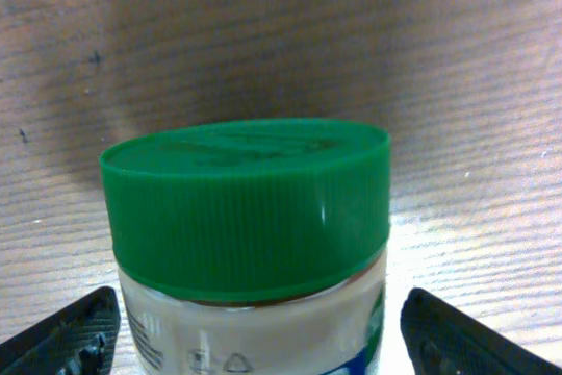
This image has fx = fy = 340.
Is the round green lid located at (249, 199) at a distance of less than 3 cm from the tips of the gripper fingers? No
